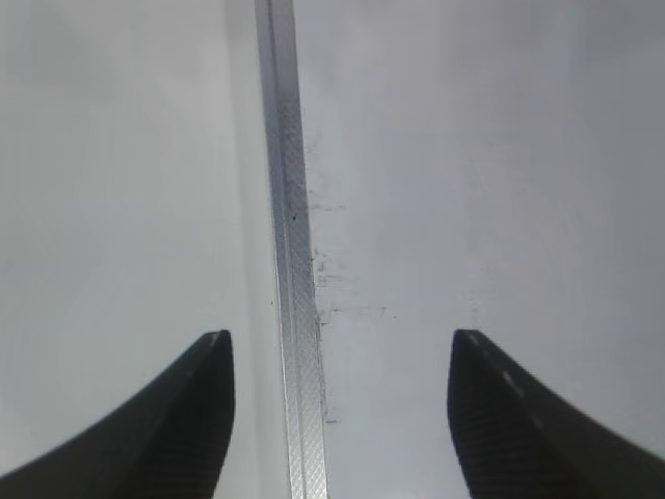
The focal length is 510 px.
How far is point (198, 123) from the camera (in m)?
0.240
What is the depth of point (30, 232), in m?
0.240
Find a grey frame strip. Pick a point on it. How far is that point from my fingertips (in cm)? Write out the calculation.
Where the fingertips would meet: at (342, 367), depth ≈ 12.0 cm
Grey frame strip: at (275, 25), depth ≈ 23.7 cm
Ahead = object depth - fingertip depth = 23.7 - 12.0 = 11.7 cm
Right of the fingertips ≈ -2.8 cm
Down from the fingertips ≈ -12.7 cm
Distance = sqrt(ahead^2 + right^2 + down^2) = sqrt(11.7^2 + (-2.8)^2 + (-12.7)^2) = 17.5 cm
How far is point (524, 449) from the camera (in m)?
0.079
